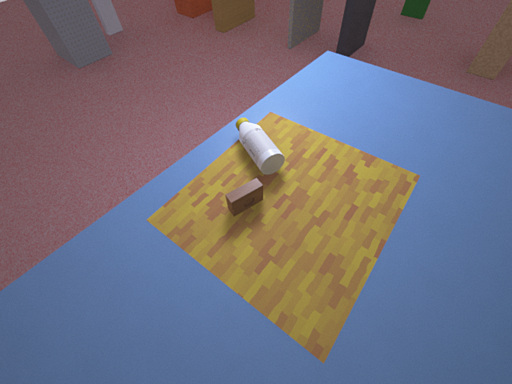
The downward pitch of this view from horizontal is 53°.
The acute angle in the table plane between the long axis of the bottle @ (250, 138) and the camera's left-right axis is 63°.
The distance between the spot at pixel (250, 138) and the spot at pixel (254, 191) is 4.9 inches.
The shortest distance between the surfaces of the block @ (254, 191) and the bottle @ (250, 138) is 1.4 inches.
